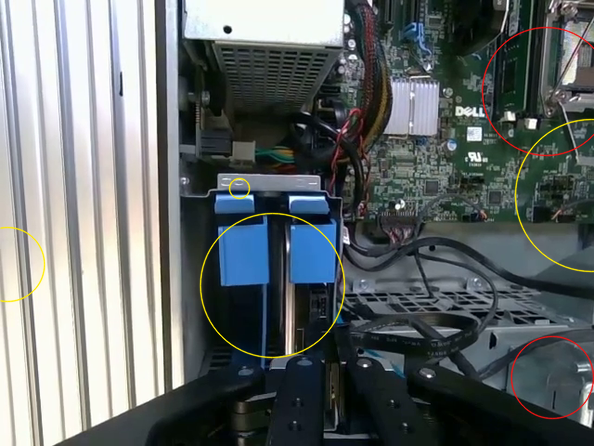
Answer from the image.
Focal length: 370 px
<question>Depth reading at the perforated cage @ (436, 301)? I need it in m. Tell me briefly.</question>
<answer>About 0.296 metres from the camera.</answer>
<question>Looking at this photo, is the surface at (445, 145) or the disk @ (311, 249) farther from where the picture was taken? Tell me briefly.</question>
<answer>Looks like the surface at (445, 145).</answer>
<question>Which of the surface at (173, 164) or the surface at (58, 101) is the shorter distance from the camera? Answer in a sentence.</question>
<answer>It looks like the surface at (173, 164) is nearer.</answer>
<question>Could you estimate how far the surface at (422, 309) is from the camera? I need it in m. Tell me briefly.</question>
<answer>Around 0.278 metres.</answer>
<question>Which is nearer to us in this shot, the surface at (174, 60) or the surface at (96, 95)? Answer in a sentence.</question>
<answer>The nearer one is the surface at (174, 60).</answer>
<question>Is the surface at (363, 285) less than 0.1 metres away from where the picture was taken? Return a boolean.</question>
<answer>false</answer>
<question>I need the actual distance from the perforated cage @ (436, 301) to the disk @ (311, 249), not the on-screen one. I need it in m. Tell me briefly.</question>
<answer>roughly 0.180 metres</answer>
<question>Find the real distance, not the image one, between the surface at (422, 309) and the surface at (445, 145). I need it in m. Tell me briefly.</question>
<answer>approx 0.135 metres</answer>
